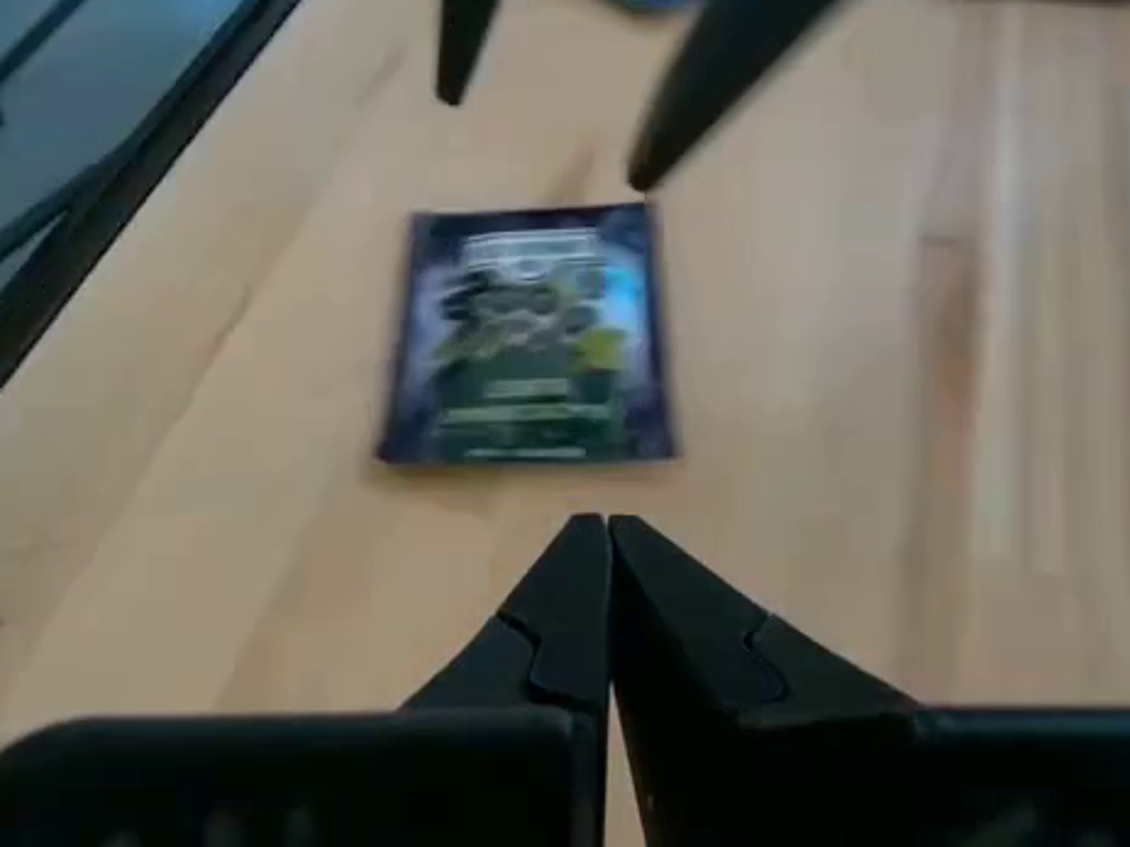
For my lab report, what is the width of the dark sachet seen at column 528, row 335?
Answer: Around 6.4 cm
